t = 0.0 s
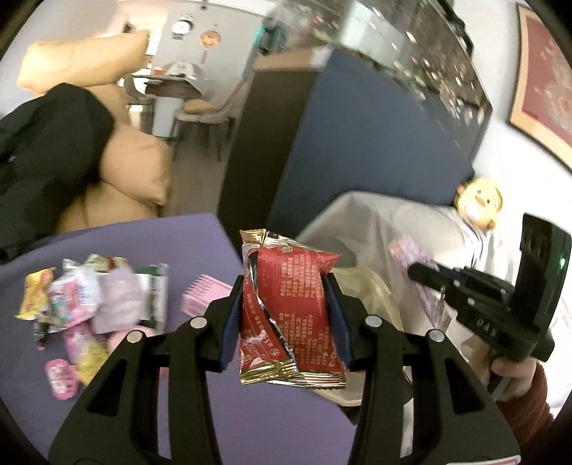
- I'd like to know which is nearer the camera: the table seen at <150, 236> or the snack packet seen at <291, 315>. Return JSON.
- {"result": "snack packet"}
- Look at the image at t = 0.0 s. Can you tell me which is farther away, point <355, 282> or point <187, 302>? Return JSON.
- {"result": "point <355, 282>"}
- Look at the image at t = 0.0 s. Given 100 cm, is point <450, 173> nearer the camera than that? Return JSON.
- {"result": true}
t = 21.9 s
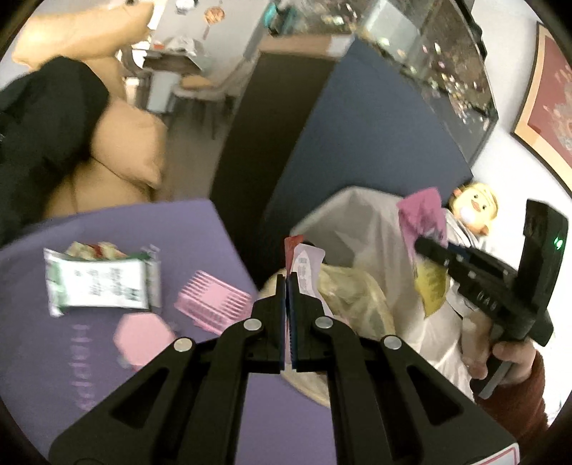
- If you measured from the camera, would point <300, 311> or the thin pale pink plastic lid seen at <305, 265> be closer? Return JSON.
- {"result": "point <300, 311>"}
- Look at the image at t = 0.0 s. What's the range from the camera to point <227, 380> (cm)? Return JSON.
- {"result_cm": 19.6}
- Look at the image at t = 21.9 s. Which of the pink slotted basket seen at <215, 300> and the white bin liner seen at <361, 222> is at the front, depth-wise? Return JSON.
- {"result": "pink slotted basket"}
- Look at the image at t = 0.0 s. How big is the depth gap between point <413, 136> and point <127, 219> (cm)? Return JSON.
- {"result_cm": 6.3}
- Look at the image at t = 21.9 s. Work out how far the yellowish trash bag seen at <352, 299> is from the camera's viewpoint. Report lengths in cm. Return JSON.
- {"result_cm": 38.4}
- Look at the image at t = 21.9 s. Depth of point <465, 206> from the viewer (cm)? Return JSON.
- {"result_cm": 72.7}
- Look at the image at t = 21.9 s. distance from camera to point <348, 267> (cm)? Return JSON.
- {"result_cm": 43.8}
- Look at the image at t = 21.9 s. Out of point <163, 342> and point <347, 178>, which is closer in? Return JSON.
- {"result": "point <163, 342>"}
